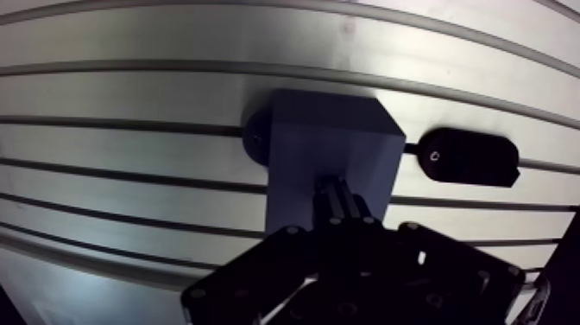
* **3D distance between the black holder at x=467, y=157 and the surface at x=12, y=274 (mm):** 575
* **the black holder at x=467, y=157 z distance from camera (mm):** 237
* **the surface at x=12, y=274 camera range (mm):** 348
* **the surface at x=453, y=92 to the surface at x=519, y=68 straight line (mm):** 66
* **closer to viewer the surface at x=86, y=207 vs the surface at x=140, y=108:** surface at x=140, y=108
